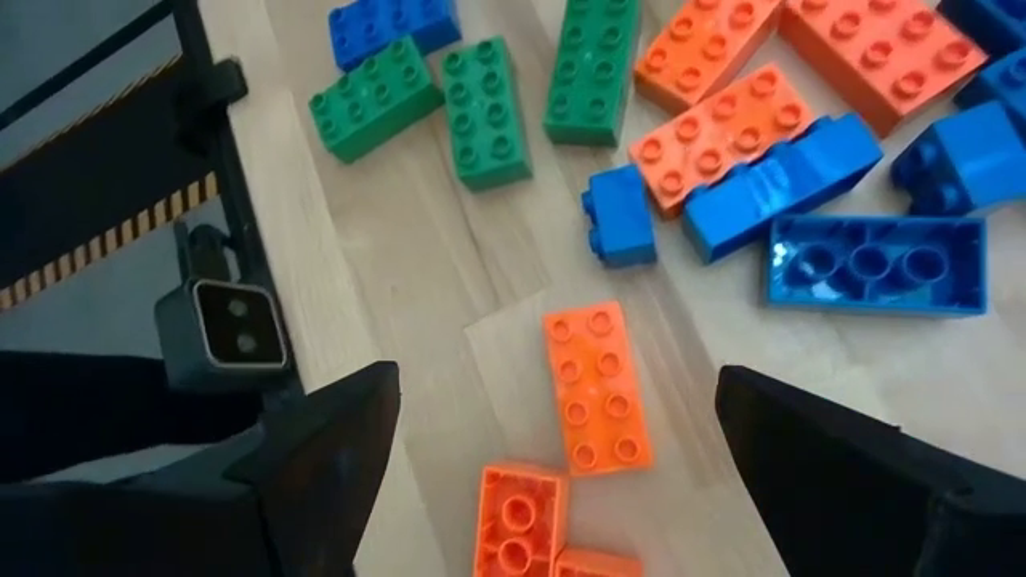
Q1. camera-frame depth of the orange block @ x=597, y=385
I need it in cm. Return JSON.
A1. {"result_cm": 19.9}

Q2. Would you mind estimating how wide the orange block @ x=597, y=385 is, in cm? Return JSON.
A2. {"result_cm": 3.1}

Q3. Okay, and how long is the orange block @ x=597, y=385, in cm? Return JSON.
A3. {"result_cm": 6.2}

